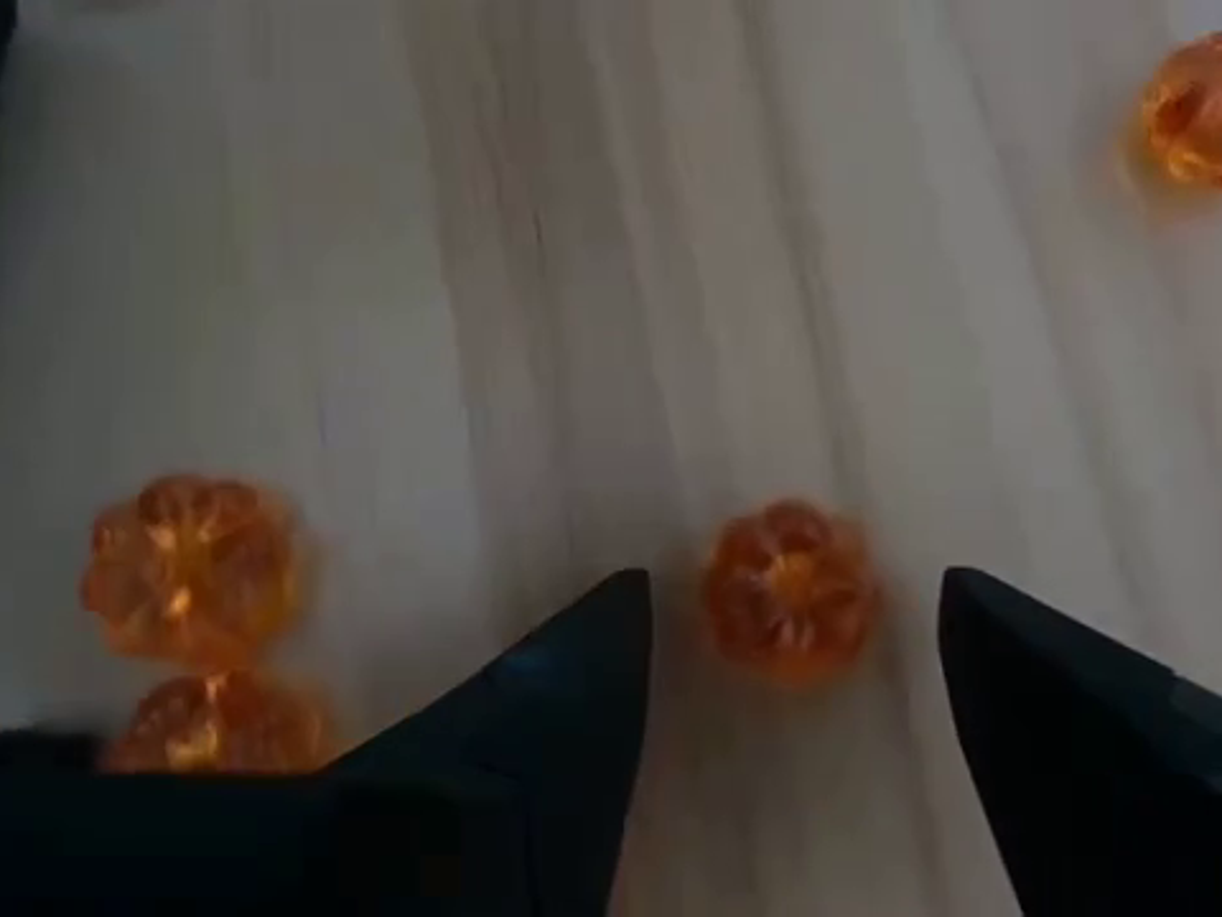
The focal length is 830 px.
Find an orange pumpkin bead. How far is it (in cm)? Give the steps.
Position in the image: (192, 559)
Edges: (176, 660), (209, 480)
Span in pixels = √((209 − 176)² + (660 − 480)²) = 183 px
True span ≈ 2.2 cm
Distance from the camera = focal length × true span / span in pixels = 830 × 2.2 / 183 = 10.0 cm
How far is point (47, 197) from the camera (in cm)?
10.8
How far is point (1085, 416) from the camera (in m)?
0.12
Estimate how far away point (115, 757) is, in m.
0.10
